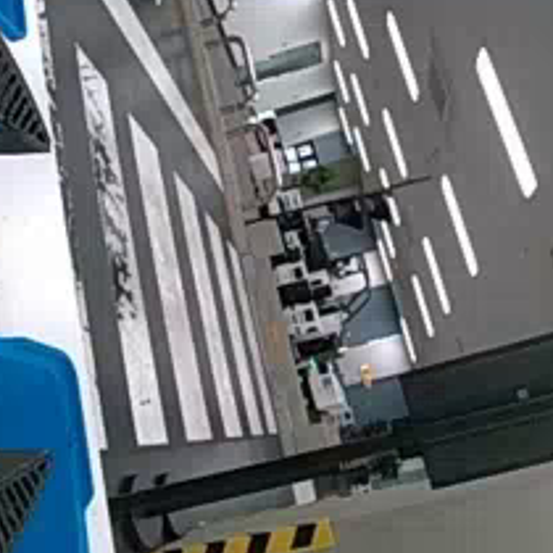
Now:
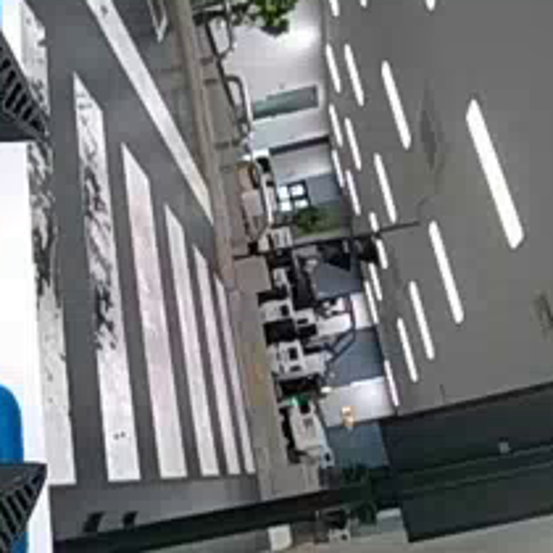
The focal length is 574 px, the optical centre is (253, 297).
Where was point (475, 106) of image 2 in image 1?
[484, 54]
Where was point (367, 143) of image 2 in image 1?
[374, 98]
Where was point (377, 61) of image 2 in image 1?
[382, 13]
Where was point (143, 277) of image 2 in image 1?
[158, 247]
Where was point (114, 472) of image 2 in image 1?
[143, 437]
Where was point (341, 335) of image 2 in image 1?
[355, 295]
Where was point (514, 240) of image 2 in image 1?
[528, 190]
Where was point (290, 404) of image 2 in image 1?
[309, 365]
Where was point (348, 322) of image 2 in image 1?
[363, 281]
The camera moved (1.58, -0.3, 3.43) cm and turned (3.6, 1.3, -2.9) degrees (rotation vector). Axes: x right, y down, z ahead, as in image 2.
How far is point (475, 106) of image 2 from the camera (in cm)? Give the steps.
Same point in image 1: (484, 54)
Lens distortion: small
Corrected for the turn = (484, 54) rotated by (-3.6, -1.3, 2.9) degrees = (475, 109)
Shift in y = 109 - 106 = 3 px, too small to triangulate
Depth by eye ≈ 469.1 cm
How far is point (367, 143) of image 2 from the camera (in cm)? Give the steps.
Same point in image 1: (374, 98)
Lens distortion: small
Corrected for the turn = (374, 98) rotated by (-3.6, -1.3, 2.9) degrees = (367, 144)
Shift in y = 144 - 143 = 1 px, too small to triangulate
Depth by eye ≈ 763.2 cm
